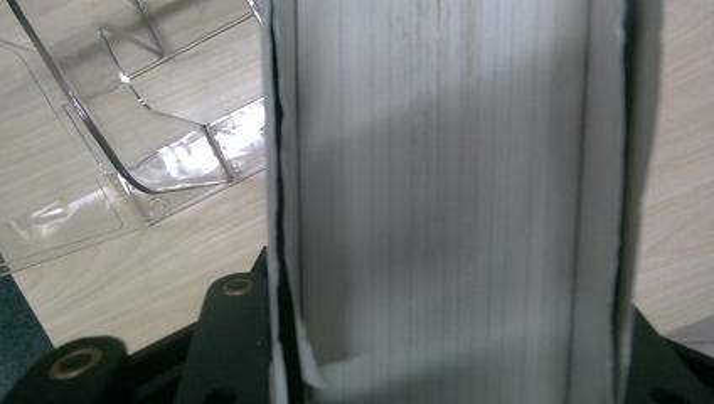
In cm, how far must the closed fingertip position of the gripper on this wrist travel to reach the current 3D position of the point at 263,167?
17.7

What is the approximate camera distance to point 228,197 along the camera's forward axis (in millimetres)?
271

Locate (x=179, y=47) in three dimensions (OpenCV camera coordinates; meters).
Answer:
(-0.125, -0.109, 0.256)

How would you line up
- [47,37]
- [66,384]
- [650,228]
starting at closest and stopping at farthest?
[66,384]
[47,37]
[650,228]

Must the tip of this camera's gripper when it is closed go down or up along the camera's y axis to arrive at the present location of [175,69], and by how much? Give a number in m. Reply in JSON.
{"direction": "up", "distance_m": 0.101}

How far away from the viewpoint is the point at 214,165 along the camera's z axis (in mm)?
268

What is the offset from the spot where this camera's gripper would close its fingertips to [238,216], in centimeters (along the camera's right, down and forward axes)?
(-9.9, 0.3, 15.9)

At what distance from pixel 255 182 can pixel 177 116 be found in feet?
0.236

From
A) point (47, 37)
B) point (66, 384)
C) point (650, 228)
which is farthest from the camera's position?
point (650, 228)

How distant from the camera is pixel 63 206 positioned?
26.6 cm

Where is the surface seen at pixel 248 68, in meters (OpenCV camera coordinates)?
(-0.078, -0.096, 0.260)

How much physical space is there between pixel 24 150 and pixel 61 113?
38 millimetres

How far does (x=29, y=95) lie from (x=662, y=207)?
18.84 inches

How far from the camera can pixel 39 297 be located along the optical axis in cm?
27.5

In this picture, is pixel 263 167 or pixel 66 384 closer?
pixel 66 384

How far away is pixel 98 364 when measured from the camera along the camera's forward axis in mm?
57

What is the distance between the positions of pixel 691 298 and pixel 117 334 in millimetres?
458

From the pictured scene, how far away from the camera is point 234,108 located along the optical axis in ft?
0.862

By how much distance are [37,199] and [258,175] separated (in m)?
0.161

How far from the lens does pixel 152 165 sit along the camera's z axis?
10.44 inches

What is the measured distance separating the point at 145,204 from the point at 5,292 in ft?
2.551

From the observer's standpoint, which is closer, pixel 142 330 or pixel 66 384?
pixel 66 384

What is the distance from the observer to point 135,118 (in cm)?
26.1

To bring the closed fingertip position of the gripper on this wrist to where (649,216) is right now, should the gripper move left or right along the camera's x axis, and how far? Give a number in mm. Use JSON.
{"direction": "right", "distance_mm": 221}

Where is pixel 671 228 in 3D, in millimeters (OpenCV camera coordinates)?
(249, 20, 288)

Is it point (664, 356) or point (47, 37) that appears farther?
point (47, 37)

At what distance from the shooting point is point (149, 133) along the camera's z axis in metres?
0.263
